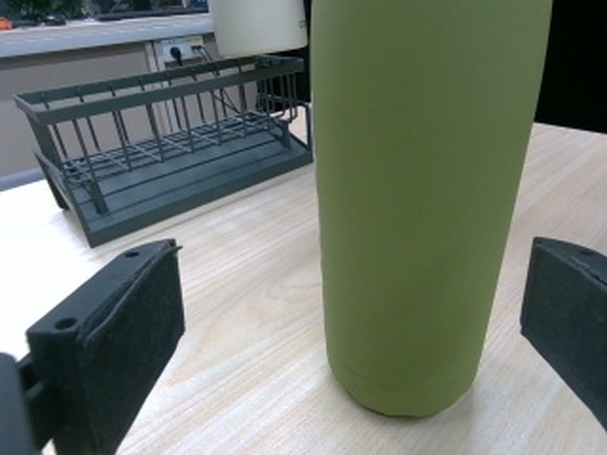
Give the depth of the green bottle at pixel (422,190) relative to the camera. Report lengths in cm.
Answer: 11.5 centimeters.
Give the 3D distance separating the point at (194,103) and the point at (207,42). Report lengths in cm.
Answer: 26.7 centimeters.
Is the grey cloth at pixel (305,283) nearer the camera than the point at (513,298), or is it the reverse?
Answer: Grey cloth not visible.
